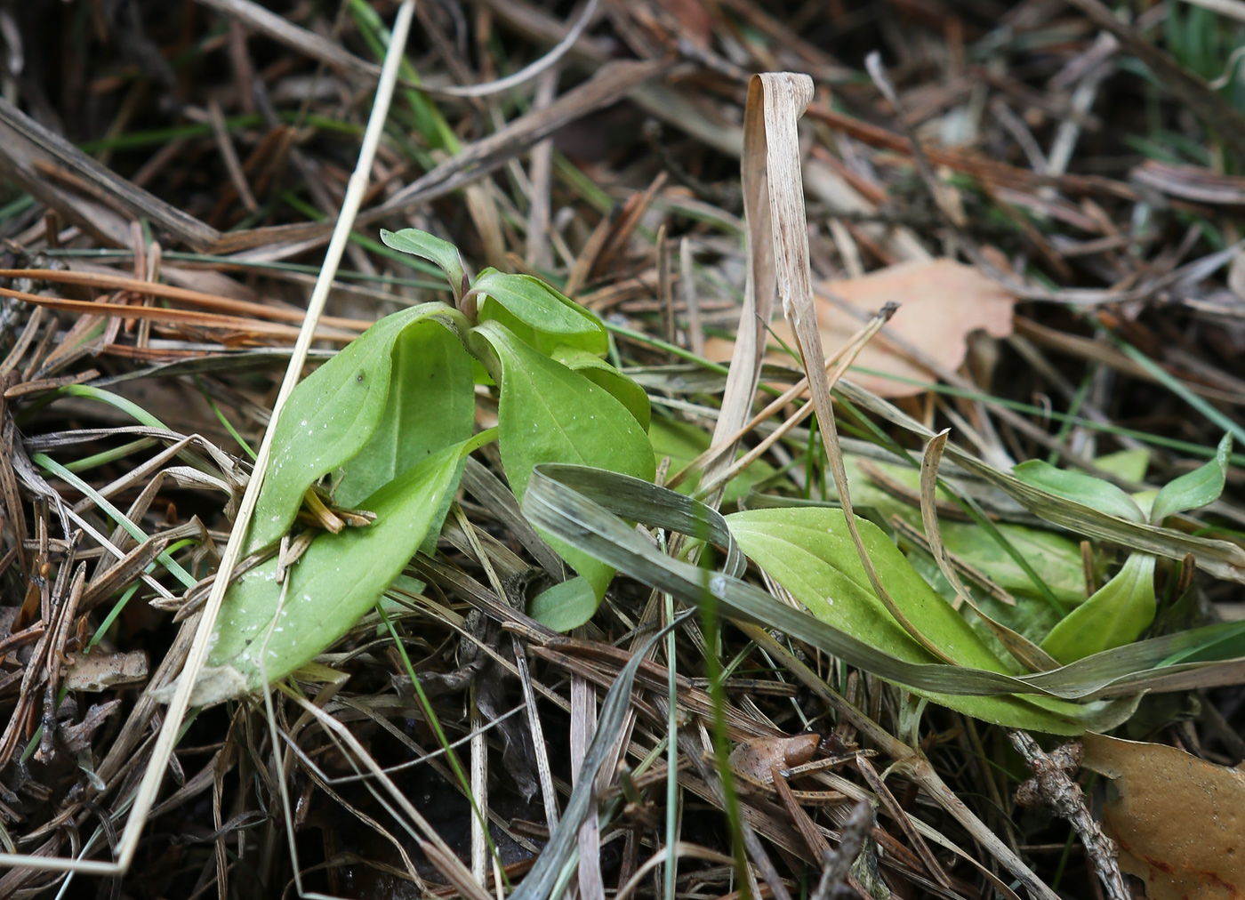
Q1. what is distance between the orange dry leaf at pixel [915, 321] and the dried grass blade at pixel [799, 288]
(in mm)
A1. Approximately 76 millimeters.

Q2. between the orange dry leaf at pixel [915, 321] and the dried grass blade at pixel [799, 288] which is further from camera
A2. The orange dry leaf is the more distant one.

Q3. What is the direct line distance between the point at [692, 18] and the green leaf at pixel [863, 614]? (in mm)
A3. About 174 millimeters apart.

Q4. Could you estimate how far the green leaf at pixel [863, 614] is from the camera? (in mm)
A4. 133 millimeters from the camera.

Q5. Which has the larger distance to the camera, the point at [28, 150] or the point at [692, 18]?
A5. The point at [692, 18] is the more distant one.

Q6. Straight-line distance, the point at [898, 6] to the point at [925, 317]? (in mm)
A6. They're about 123 millimeters apart.

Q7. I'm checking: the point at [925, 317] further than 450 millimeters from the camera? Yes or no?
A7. No.

